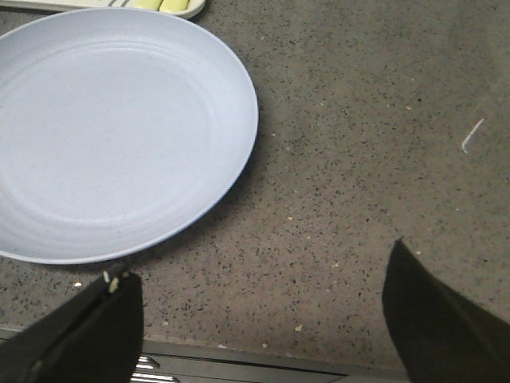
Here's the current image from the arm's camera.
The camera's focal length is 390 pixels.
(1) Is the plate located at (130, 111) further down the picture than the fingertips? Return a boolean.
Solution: False
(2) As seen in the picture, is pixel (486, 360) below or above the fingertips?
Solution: Below
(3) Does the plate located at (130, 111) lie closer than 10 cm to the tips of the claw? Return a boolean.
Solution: False
